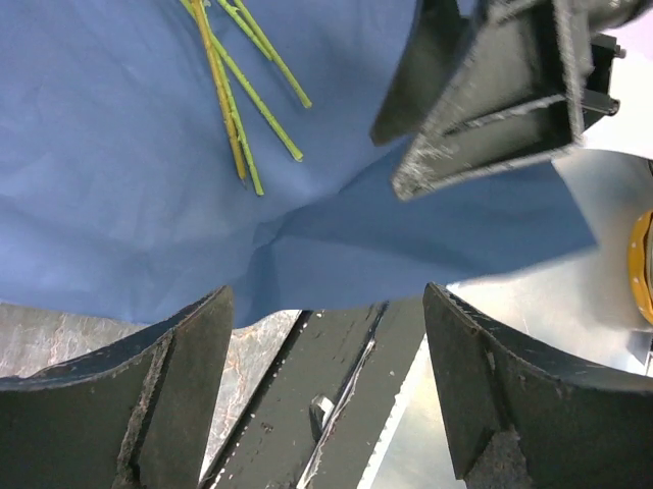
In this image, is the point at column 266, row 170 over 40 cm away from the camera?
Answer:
no
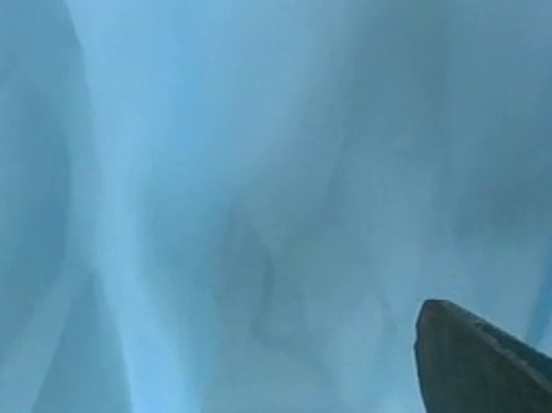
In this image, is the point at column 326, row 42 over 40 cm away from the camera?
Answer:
no
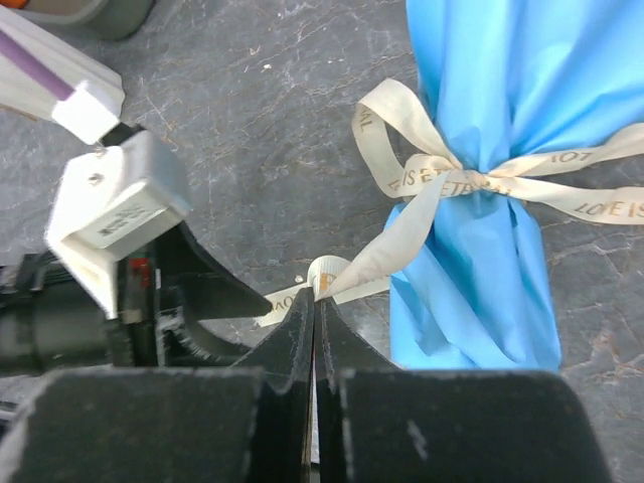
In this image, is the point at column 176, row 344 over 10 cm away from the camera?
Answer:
yes
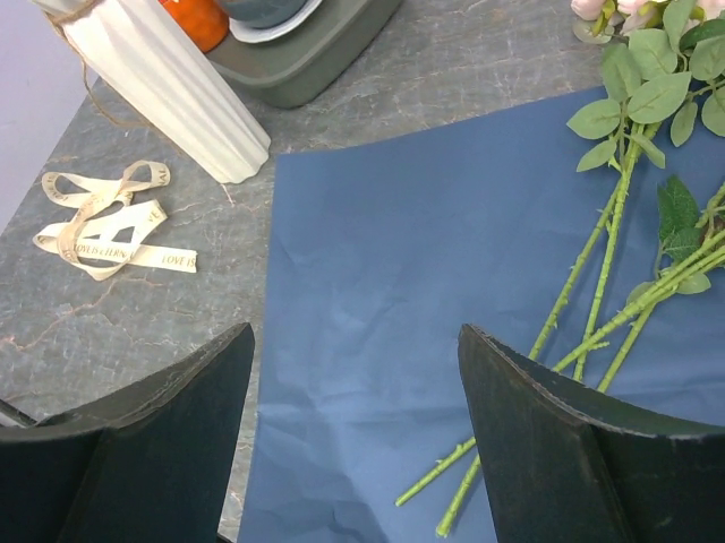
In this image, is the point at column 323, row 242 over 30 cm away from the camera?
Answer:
yes
